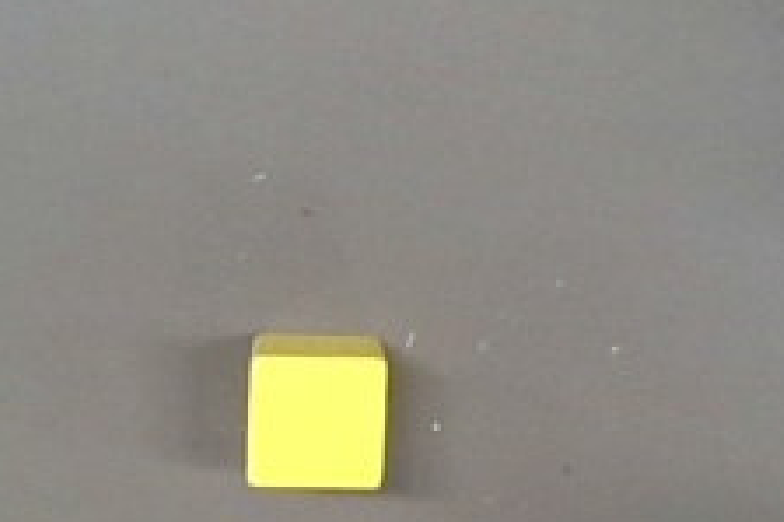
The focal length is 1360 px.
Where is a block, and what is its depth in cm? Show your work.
Position in the image: (320, 415)
Opposite edges: (246, 413), (390, 413)
Size in pixels = 390 - 246 = 144 px
True size: about 5.2 cm
Depth = focal length * true size / size in pixels = 1360 * 5.2 / 144 = 49.1 cm
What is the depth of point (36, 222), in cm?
53.3
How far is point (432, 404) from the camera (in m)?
0.545
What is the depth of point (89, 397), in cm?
54.5
